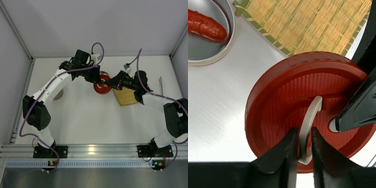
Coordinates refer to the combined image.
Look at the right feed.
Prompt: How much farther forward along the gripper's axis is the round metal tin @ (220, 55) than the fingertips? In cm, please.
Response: 13.9 cm.

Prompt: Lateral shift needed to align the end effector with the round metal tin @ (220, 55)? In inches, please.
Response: 4.6 in to the left.

